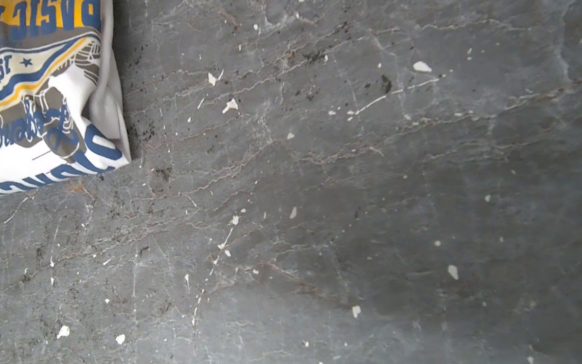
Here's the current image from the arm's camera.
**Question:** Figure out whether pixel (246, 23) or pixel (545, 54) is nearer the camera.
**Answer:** pixel (545, 54)

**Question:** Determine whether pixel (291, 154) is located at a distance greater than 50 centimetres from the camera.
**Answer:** no

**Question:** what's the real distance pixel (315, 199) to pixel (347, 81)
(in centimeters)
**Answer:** 6.8 centimetres

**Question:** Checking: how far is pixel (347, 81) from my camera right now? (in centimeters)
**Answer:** 21.4 centimetres

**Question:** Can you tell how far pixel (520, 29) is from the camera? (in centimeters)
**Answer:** 20.6 centimetres

